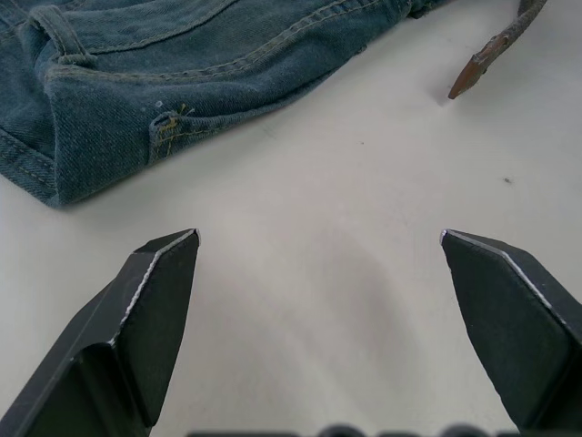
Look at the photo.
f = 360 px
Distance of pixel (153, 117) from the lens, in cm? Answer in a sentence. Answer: The distance from the camera to pixel (153, 117) is 15.4cm.
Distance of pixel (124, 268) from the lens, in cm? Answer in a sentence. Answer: The distance from the camera to pixel (124, 268) is 7.3cm.
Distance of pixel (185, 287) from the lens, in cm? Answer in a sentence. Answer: The distance from the camera to pixel (185, 287) is 8.9cm.
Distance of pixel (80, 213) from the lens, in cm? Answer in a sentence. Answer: The distance from the camera to pixel (80, 213) is 14.4cm.
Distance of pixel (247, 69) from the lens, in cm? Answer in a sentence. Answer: The distance from the camera to pixel (247, 69) is 18.7cm.
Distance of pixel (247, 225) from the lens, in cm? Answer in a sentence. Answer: The distance from the camera to pixel (247, 225) is 14.7cm.
